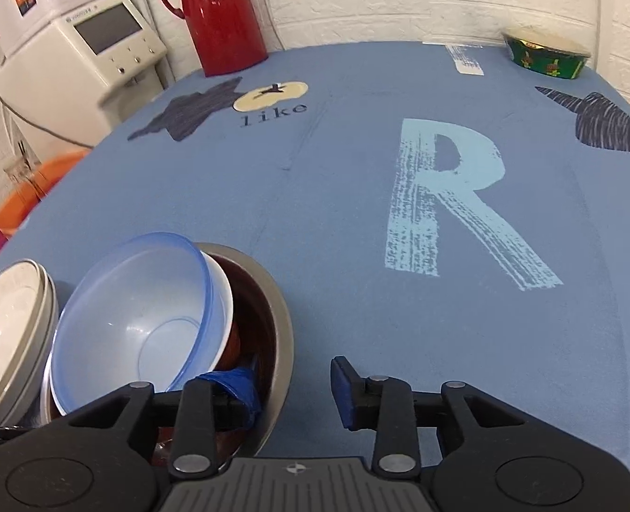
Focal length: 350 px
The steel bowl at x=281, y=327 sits 5.0 inches from the camera.
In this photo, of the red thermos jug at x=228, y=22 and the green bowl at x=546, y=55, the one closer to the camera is the green bowl.
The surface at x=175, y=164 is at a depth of 14.5 inches.
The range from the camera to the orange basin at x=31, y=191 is 24.6 inches.
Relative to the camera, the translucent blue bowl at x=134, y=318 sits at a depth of 6.2 inches.
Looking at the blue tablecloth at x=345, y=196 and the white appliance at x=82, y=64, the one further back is the white appliance.
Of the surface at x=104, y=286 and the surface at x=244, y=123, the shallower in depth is the surface at x=104, y=286.
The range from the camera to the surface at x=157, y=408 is 3.0 inches.
